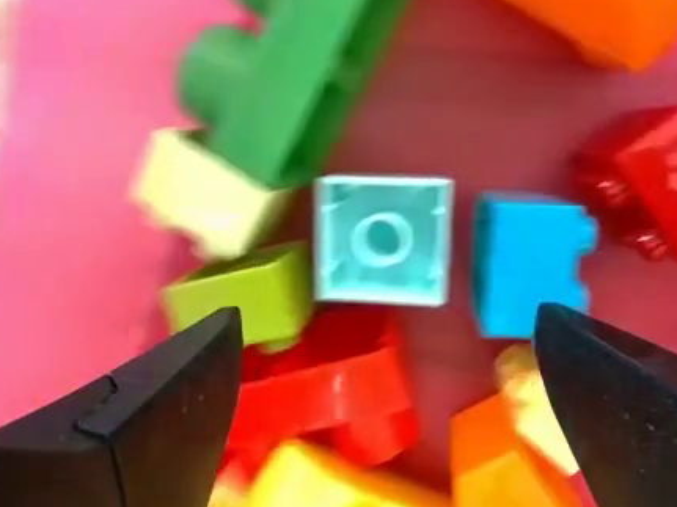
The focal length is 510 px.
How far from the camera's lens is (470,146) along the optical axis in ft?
0.47

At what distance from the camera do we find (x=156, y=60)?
6.08 inches

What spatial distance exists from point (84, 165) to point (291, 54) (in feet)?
0.29

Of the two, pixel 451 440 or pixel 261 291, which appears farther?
pixel 451 440

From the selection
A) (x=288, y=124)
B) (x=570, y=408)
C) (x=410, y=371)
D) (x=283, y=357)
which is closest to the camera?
(x=570, y=408)

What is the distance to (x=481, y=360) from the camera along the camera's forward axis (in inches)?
6.18

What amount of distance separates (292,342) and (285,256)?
0.076ft

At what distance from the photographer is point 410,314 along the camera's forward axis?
157 millimetres

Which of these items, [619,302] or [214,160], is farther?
[619,302]

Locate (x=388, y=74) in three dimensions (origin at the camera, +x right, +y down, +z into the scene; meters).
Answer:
(0.014, -0.050, 0.143)

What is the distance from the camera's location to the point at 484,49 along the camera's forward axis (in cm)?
13.8

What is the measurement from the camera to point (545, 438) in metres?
0.13

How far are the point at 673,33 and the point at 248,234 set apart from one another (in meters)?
0.10

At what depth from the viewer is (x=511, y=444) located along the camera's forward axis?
130 millimetres

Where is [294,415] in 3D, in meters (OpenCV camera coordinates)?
(-0.012, 0.043, 0.137)

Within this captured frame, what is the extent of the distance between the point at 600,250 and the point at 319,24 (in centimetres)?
9.9

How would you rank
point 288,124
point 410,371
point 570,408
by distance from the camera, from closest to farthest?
point 570,408, point 288,124, point 410,371

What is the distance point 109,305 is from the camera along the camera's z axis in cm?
17.6

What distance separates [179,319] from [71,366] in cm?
7.6

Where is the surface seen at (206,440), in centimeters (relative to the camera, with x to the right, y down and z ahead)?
(-2.2, 3.1, 8.6)

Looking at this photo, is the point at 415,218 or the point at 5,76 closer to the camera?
the point at 415,218

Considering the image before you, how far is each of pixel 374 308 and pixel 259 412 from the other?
43mm

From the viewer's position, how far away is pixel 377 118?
0.15m
